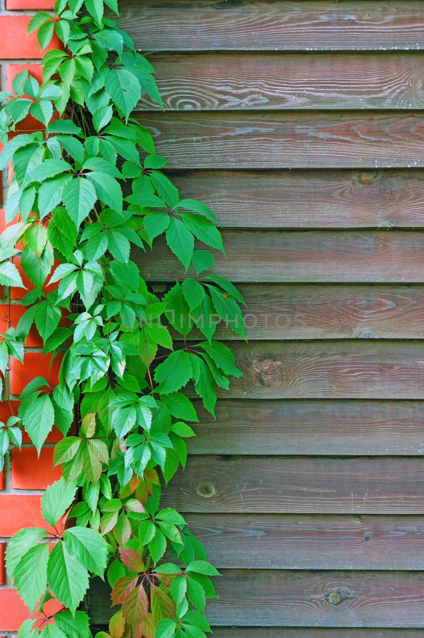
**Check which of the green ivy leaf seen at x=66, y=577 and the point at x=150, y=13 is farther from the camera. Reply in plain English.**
The point at x=150, y=13 is the more distant one.

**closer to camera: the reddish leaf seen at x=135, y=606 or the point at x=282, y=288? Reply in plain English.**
the reddish leaf seen at x=135, y=606

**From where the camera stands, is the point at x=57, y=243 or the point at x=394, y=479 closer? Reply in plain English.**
That's the point at x=57, y=243.

